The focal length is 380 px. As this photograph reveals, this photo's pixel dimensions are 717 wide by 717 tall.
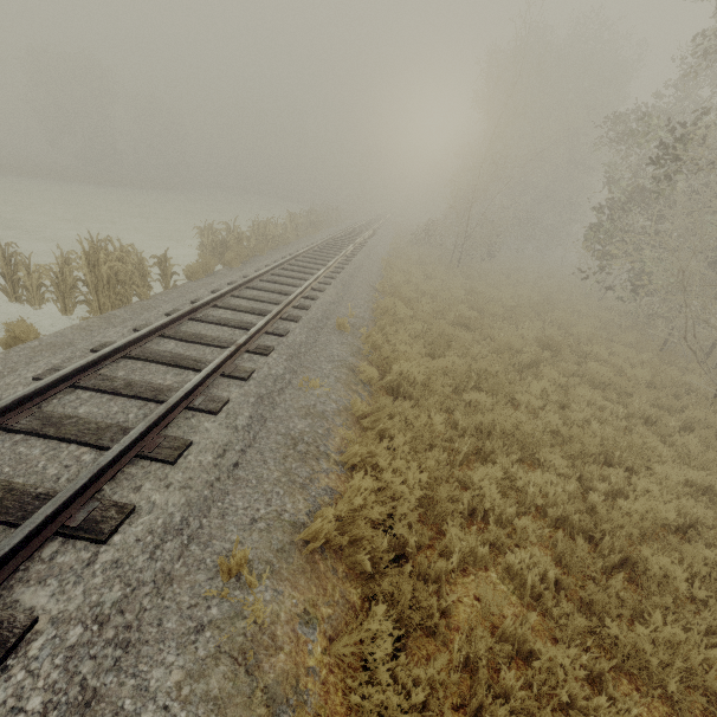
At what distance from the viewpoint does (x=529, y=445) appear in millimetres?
5839

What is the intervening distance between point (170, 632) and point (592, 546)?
15.7 ft

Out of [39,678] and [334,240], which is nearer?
[39,678]

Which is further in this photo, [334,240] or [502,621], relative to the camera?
[334,240]

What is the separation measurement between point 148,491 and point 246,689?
1915mm

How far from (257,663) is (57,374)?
4.22 m

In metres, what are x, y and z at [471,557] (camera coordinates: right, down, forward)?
(1.19, 2.10, 3.98)

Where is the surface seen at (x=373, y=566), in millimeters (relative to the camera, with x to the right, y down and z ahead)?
(153, 2128, 3892)

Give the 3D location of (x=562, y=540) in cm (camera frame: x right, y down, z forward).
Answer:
(246, 219, 456)

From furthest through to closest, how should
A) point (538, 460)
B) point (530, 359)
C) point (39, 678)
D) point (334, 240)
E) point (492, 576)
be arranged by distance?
1. point (334, 240)
2. point (530, 359)
3. point (538, 460)
4. point (492, 576)
5. point (39, 678)

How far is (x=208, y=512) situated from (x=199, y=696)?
150 cm

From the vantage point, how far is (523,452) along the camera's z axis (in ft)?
19.5

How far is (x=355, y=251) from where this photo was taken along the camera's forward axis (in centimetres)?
1940

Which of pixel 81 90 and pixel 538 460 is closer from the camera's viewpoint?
pixel 538 460

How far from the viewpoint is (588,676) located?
10.8 ft

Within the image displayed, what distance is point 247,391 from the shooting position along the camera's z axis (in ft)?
18.3

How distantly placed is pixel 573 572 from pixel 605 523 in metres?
0.83

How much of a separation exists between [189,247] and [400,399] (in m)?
16.0

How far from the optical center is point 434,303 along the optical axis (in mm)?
13303

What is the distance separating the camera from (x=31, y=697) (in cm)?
221

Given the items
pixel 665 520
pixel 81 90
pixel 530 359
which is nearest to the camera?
pixel 665 520
